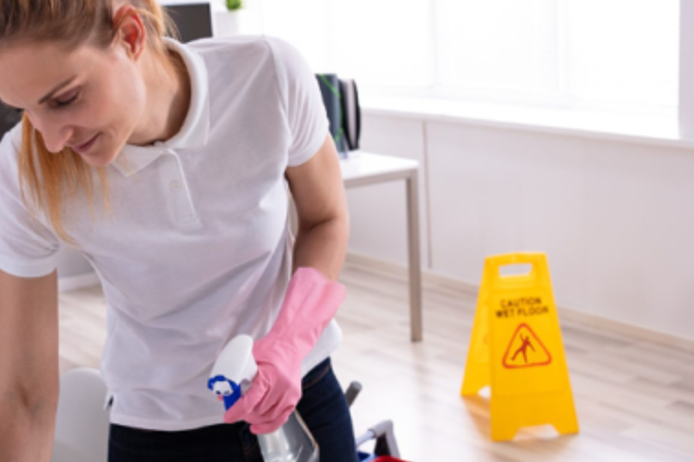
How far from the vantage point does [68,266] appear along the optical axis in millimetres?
5475

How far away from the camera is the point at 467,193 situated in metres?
4.96

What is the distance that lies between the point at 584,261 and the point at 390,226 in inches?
51.5

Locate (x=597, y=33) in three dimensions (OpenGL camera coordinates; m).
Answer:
(1.06, 0.83, -4.67)

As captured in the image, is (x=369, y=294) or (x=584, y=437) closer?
(x=584, y=437)

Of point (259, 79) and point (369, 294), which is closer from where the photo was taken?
point (259, 79)

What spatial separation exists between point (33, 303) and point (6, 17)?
36 centimetres

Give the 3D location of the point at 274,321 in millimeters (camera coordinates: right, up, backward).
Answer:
(-91, -116, -1413)

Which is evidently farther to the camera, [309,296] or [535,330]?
[535,330]

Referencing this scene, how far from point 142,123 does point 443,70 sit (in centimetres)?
435

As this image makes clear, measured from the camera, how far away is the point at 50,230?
1330mm

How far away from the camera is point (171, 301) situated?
141 centimetres

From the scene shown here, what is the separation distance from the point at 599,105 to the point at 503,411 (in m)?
1.82

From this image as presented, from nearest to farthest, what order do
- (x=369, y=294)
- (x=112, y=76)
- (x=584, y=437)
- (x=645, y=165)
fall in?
(x=112, y=76), (x=584, y=437), (x=645, y=165), (x=369, y=294)

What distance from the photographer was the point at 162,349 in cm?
144

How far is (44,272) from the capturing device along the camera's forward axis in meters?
1.35

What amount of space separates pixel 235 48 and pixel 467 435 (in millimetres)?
2269

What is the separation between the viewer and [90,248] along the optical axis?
1371mm

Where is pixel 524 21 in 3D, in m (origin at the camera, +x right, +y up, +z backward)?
(0.80, 0.95, -5.03)

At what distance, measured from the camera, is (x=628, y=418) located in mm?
3482

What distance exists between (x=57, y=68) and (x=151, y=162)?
190 millimetres

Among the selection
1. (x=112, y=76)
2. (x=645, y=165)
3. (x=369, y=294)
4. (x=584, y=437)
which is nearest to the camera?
(x=112, y=76)

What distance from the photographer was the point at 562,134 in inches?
174
